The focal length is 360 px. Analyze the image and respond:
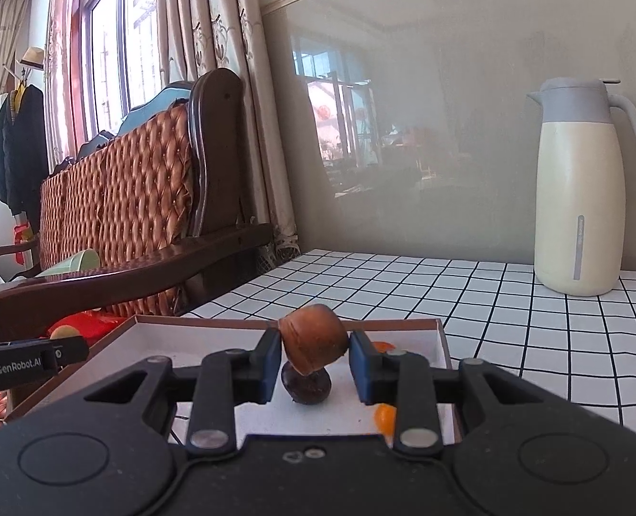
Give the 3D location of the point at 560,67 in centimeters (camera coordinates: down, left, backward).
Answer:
(-28.4, -36.4, -38.5)

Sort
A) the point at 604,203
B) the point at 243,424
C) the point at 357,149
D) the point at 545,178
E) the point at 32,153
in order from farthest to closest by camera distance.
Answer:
the point at 32,153 → the point at 357,149 → the point at 545,178 → the point at 604,203 → the point at 243,424

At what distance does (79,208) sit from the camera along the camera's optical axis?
104.5 cm

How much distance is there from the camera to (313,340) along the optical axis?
13.5 cm

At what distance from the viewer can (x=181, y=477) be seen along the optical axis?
46 mm

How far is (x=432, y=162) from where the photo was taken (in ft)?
1.84

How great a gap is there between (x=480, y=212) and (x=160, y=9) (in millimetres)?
907

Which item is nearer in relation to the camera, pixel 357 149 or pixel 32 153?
pixel 357 149

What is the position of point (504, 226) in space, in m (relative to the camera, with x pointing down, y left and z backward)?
(-0.050, -0.300, -0.518)

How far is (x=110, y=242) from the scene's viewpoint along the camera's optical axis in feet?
2.76

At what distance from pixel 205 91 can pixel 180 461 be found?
0.68 meters

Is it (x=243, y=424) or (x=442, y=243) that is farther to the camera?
(x=442, y=243)

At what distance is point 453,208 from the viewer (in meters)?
0.56

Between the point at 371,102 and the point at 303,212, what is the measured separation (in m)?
0.27

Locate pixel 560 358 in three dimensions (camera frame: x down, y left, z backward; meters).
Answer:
(0.093, -0.223, -0.263)

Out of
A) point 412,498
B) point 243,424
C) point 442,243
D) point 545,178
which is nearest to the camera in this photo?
point 412,498

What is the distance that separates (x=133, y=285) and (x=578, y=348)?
555mm

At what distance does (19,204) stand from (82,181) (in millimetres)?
1138

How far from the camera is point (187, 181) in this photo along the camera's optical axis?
2.089 ft

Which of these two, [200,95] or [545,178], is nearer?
[545,178]

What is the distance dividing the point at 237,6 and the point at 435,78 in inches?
18.17

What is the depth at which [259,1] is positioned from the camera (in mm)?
636

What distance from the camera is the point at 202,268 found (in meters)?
0.57
